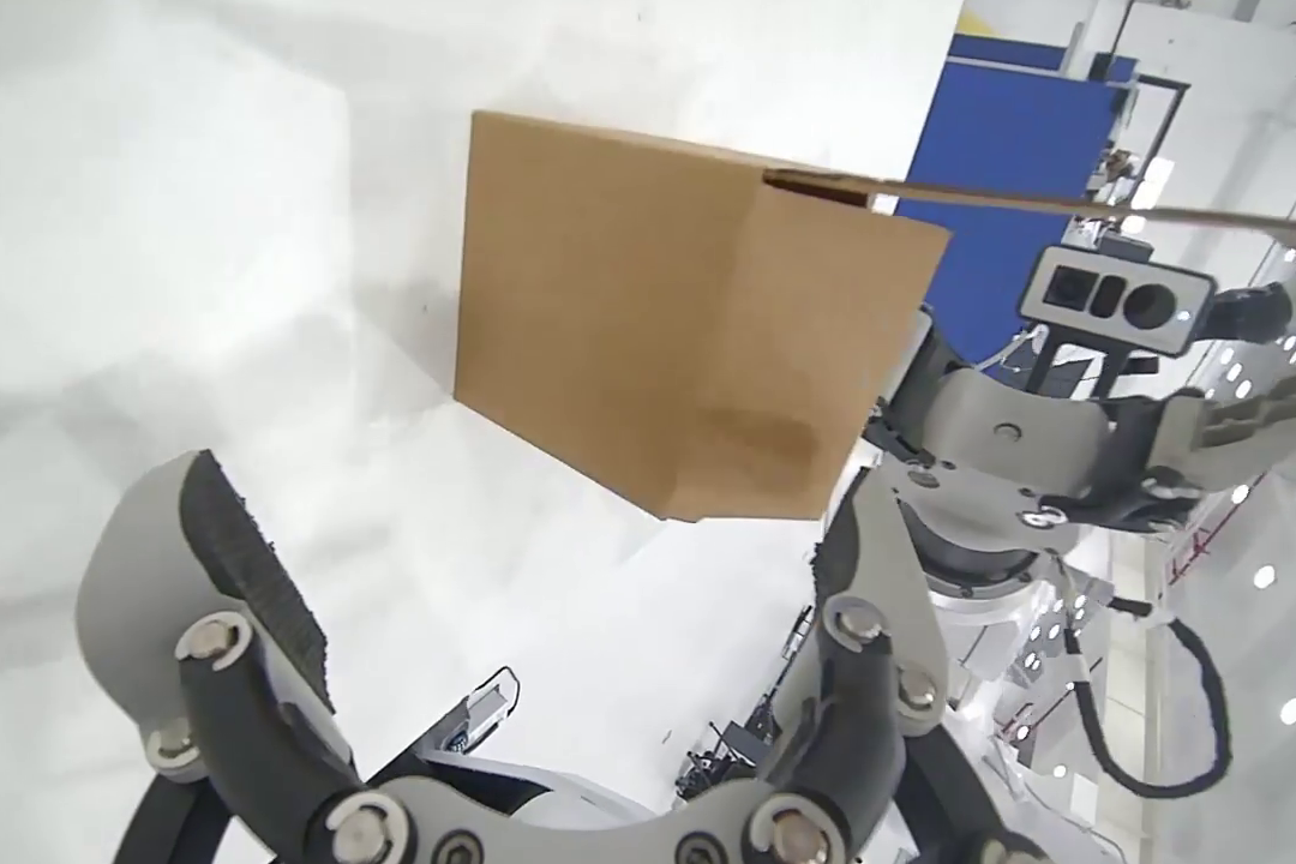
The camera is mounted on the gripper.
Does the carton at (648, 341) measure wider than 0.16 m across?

No

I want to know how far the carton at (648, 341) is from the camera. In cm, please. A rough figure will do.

Roughly 13 cm

